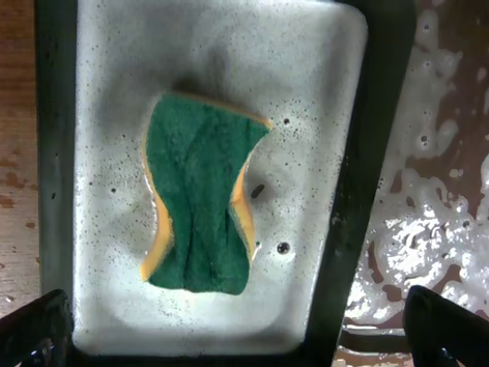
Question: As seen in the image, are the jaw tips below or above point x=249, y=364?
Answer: above

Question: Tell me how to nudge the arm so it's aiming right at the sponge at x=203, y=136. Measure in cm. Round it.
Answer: left by 2 cm and up by 2 cm

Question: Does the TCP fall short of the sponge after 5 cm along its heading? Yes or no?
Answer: yes

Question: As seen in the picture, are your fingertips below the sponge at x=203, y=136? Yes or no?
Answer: yes

